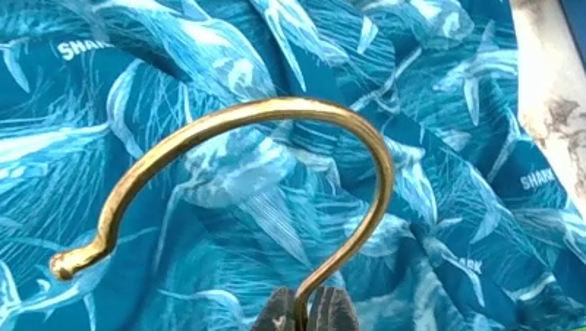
(1) From the camera's point of view, is the point at column 558, row 265 or the point at column 541, row 72 farther away?
Solution: The point at column 541, row 72.
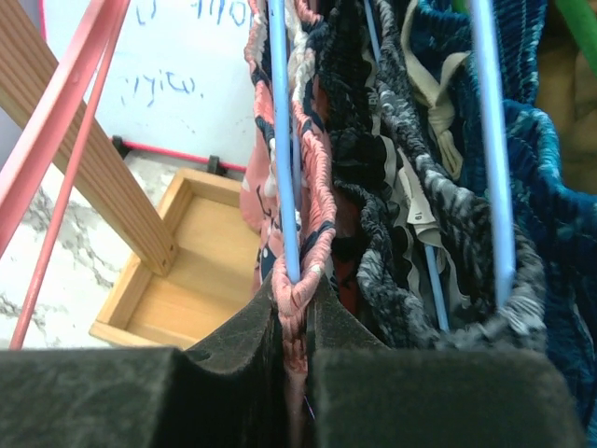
(2) From the camera's point of view, is the point at column 571, row 327 or the point at column 125, row 207 farther away?
Solution: The point at column 125, row 207.
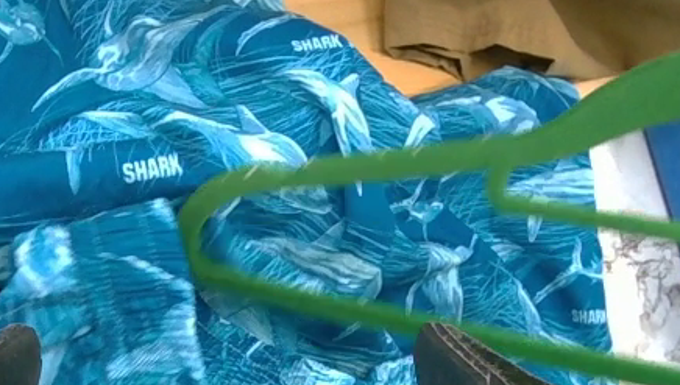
(3) From the camera's point of view, is the point at column 657, row 5 or the point at column 161, row 286 farther away?
Solution: The point at column 657, row 5.
